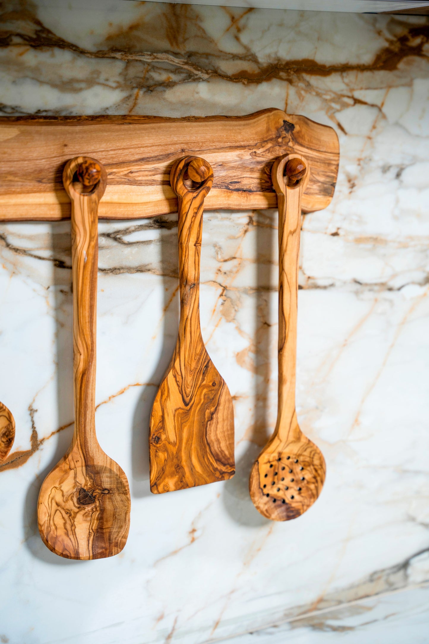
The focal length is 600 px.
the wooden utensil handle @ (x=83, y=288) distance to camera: 478 millimetres
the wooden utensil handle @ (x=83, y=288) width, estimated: 18 millimetres
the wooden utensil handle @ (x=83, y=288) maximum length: 234 millimetres
